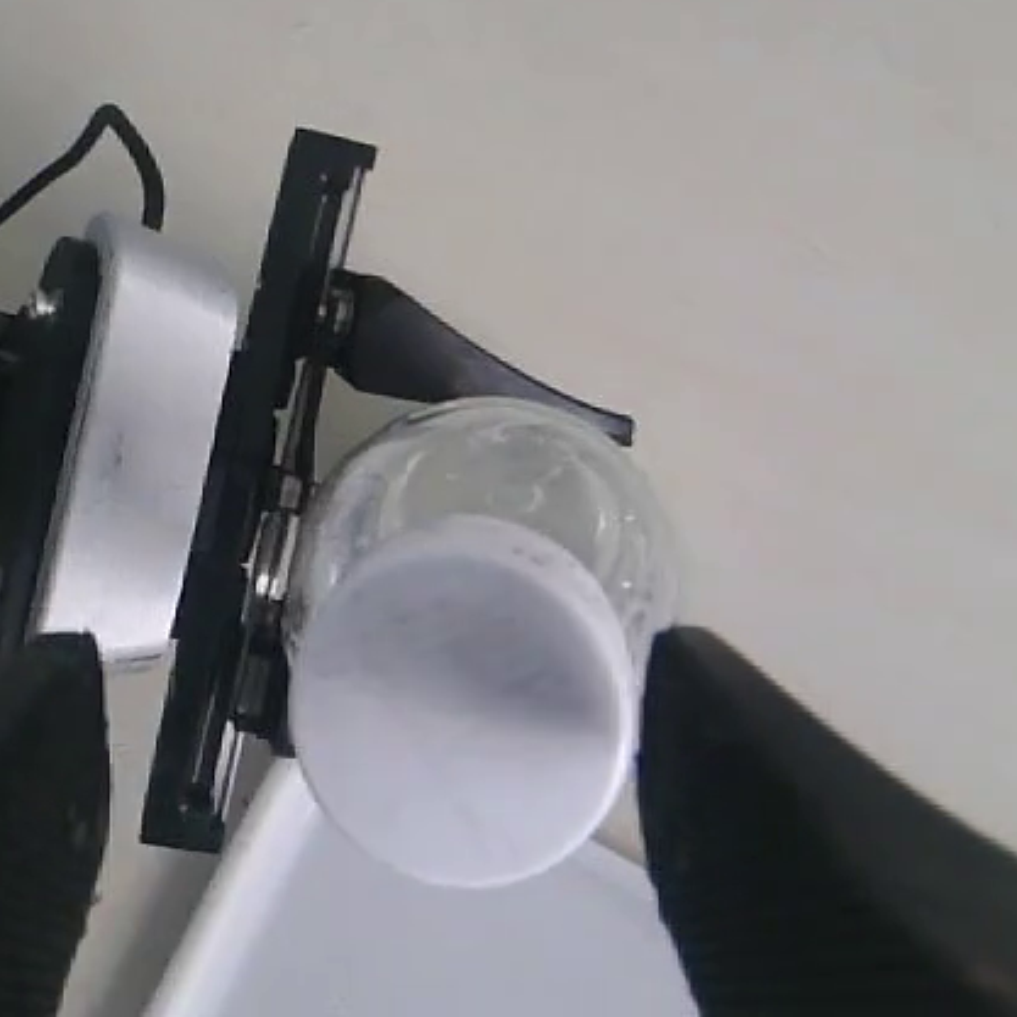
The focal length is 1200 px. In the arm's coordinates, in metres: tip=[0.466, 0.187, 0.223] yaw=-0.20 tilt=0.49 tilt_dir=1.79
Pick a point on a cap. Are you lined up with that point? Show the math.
Cap: pixel (462, 701)
Going straight down, the gripper lands at: (390, 709)
Error right in the picture ≈ 0.008 m
Error up in the picture ≈ 0.001 m
Picture right, in the arm's axes = (cos(yaw), sin(yaw)) = (cos(-0.20), sin(-0.20)) = (0.980, -0.199)
Picture up, in the arm's axes = (-sin(yaw), cos(yaw)) = (0.199, 0.980)
Move = error right × picture right + error up × picture up = 0.008 × (0.980, -0.199) + 0.001 × (0.199, 0.980) = (0.008, -0.001) m
New position = tip + move = (0.466, 0.187) + (0.008, -0.001) = (0.474, 0.186) m
Distance to move = √(0.008² + (-0.001)²) = 0.008 m
Lined up (within 0.02 m)? 0.008 < 0.02, so yes
